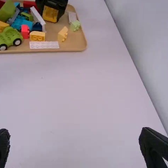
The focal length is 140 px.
Sideways distance, fingertips to the white plate at 44,44? In centimetres, please.
=> Left by 10.3 cm
To aim at the green car at 6,38, where should the TCP go, across and up or down? In centimetres, please.
=> Left by 21.1 cm, then up by 2.1 cm
